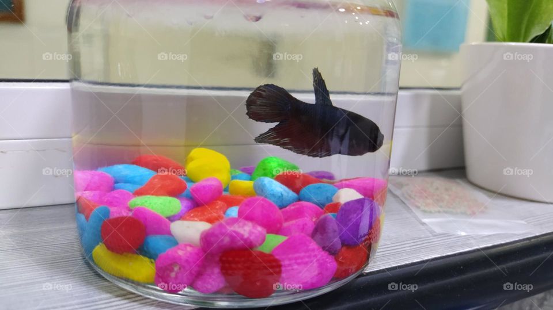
Estimate depth: the pink pebble at [231, 236]. In m, please. Tell me briefly. Somewhere near 0.21 meters.
Estimate depth: the yellow pebble at [124, 264]. In m, please. Tell me briefly. Somewhere near 0.22 meters.
Estimate depth: the blue pebble at [129, 173]. In m, please. Tell me briefly. Somewhere near 0.25 meters.
Estimate depth: the green pebble at [158, 204]. In m, please. Tell me briefly. Somewhere near 0.22 meters.
Estimate depth: the red pebble at [250, 272]. In m, please. Tell me briefly. Somewhere near 0.21 meters.
teleop here, will the red pebble at [250, 272] fit between the pads at 0.029 meters open? Write 1 for yes and 0 for no. 1
